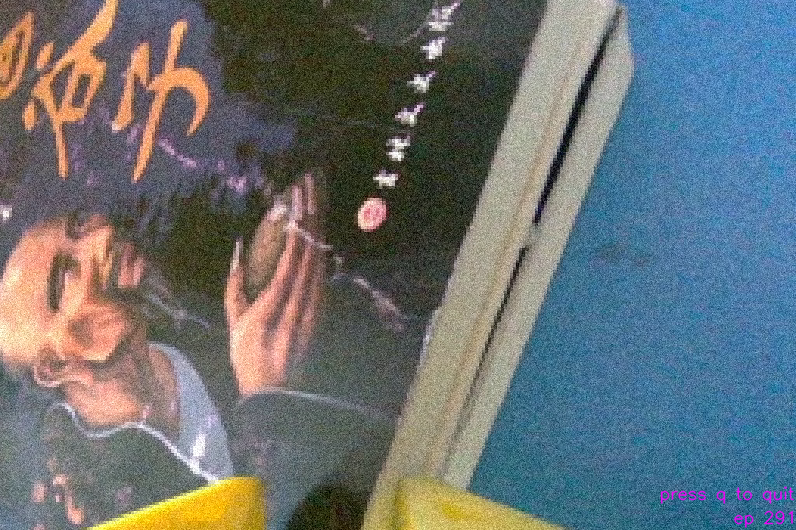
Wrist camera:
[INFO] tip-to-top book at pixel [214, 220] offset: Left by 2 cm; up by 3 cm; forward by 4 cm.
